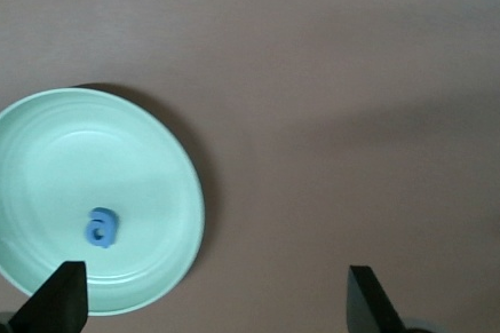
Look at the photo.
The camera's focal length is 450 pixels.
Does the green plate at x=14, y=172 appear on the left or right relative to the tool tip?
The green plate at x=14, y=172? left.
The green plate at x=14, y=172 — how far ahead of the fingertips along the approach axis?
21.8 cm ahead.
